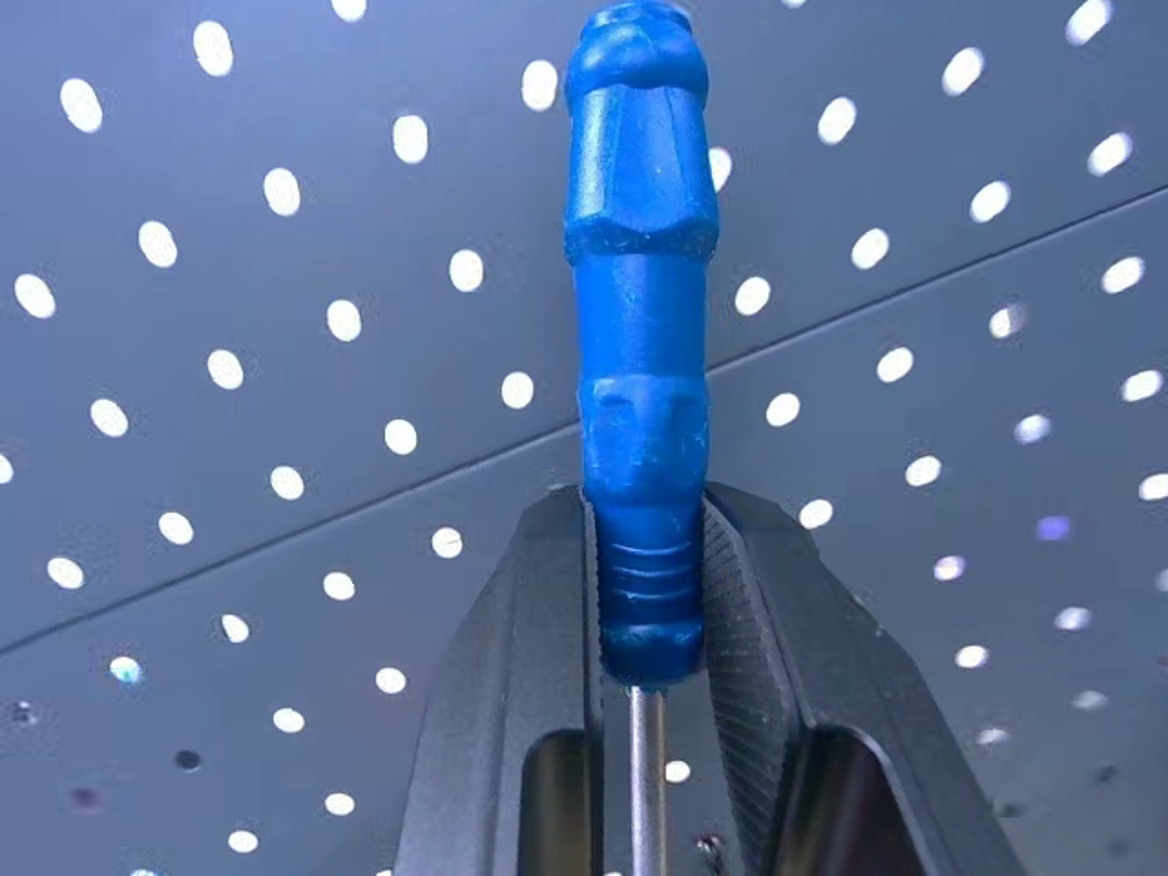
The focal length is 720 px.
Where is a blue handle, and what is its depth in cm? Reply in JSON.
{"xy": [643, 205], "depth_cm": 8.3}
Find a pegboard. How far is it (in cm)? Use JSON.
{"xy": [289, 333], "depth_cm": 13.4}
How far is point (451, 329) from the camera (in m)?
0.137
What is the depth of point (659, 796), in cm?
9.6
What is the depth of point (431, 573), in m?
0.150
